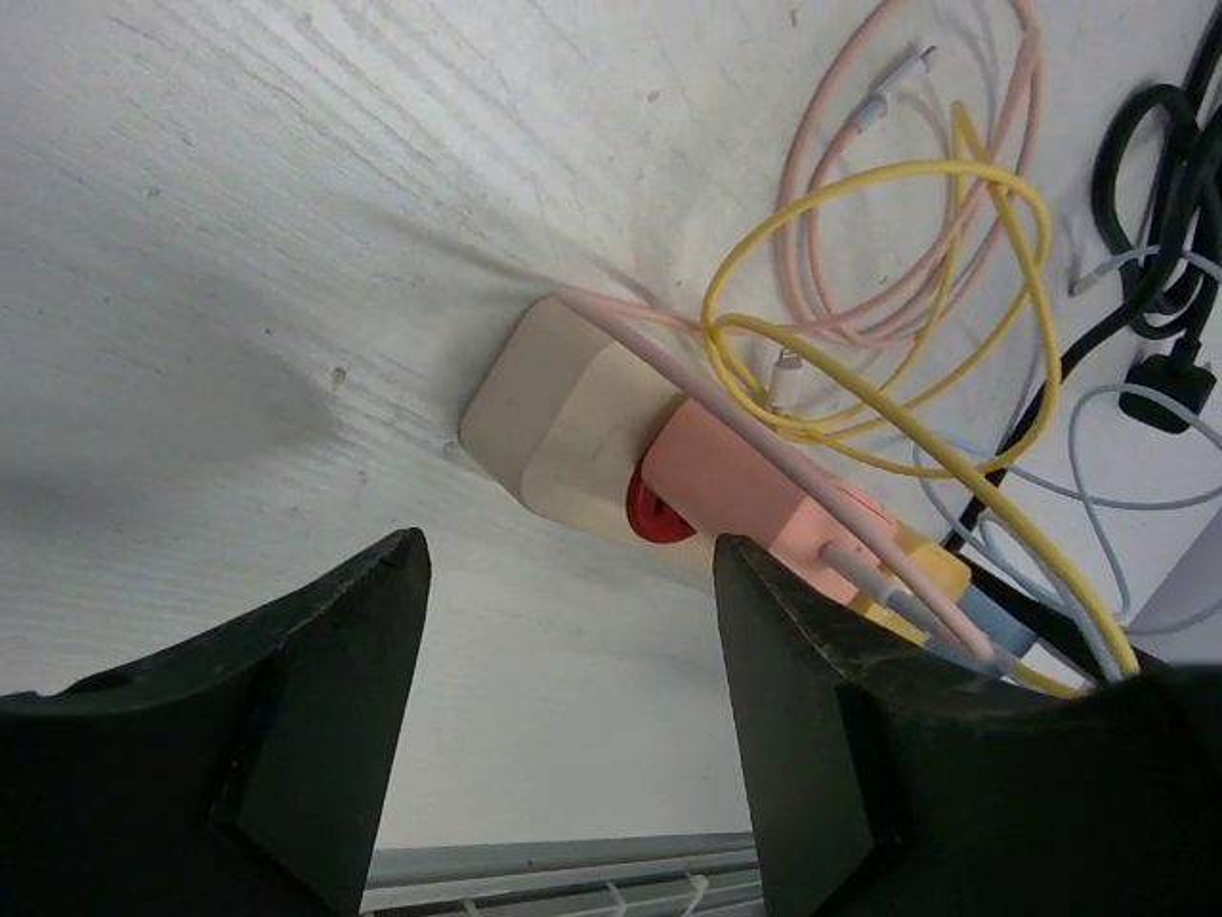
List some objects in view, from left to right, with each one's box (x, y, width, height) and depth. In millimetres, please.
1. pink block: [642, 399, 255, 205]; 161 mm
2. pink cable: [775, 0, 268, 350]; 238 mm
3. black power cable: [999, 6, 223, 447]; 318 mm

